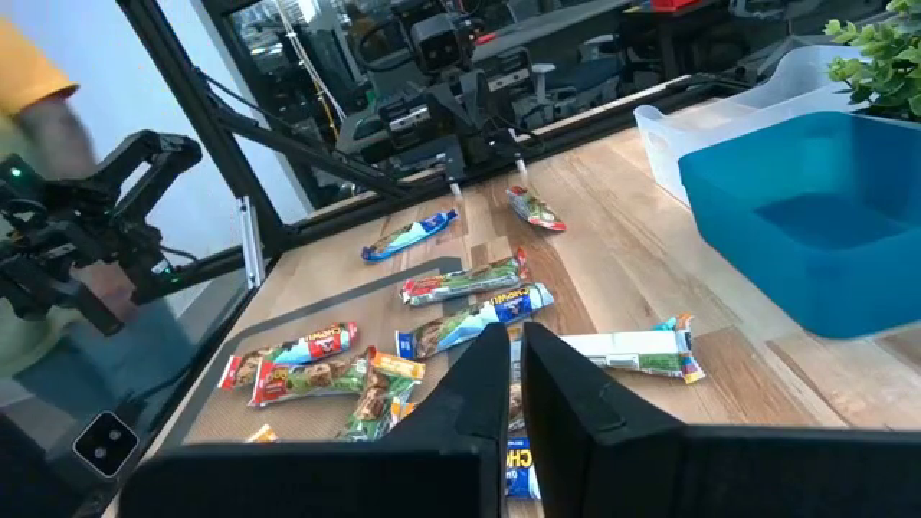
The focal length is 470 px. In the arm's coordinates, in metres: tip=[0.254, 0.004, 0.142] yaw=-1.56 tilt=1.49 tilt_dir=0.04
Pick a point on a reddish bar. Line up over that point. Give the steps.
Reddish bar: pixel (536, 212)
Going straight down, the gripper lands: below the picture
Offset right in the picture ≈ 0.020 m
Offset up in the picture ≈ 0.397 m
Picture right, in the arm's axes = (cos(yaw), sin(yaw)) = (cos(-1.56), sin(-1.56)) = (0.011, -1.000)
Picture up, in the arm's axes = (-sin(yaw), cos(yaw)) = (1.000, 0.011)
Move = offset right * picture right + offset up * picture up = 0.020 * (0.011, -1.000) + 0.397 * (1.000, 0.011) = (0.397, -0.016) m
New position = tip + move = (0.254, 0.004) + (0.397, -0.016) = (0.651, -0.012) m
Length of the move = sqrt(0.397^2 + (-0.016)^2) = 0.397 m
Lined up before moving (within 0.02 m)? 0.397 >= 0.02, so no
